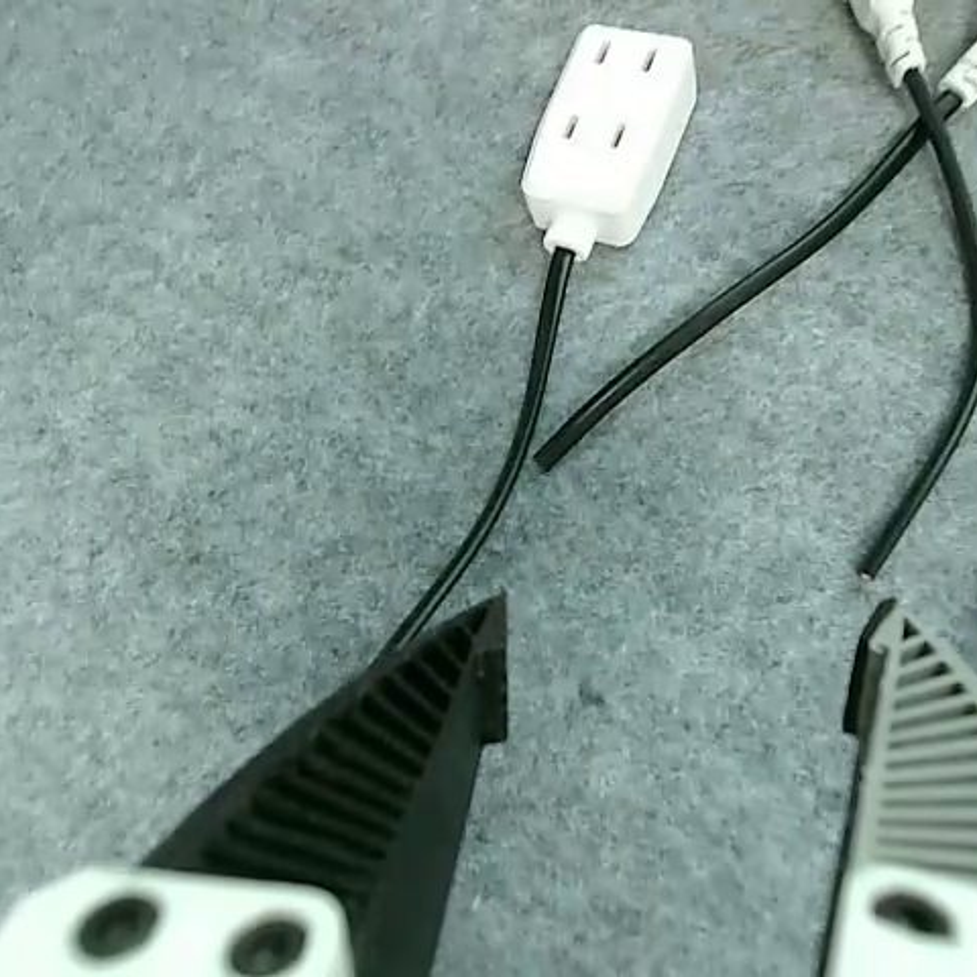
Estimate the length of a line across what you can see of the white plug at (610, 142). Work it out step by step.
Real span: about 3.2 cm
Edge pixels: (544, 116), (669, 165)
Span in the image = sqrt((669 - 544)^2 + (165 - 116)^2) = 134 px
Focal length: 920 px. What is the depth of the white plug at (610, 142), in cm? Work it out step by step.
Distance = focal length * real span / span in the image = 920 * 3.2 / 134 = 22.0 cm
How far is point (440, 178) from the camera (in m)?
0.238
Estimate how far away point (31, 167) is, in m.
0.256
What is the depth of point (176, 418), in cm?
22.2
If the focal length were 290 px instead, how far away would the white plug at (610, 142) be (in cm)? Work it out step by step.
Distance = focal length * real span / span in the image = 290 * 3.2 / 134 = 6.9 cm
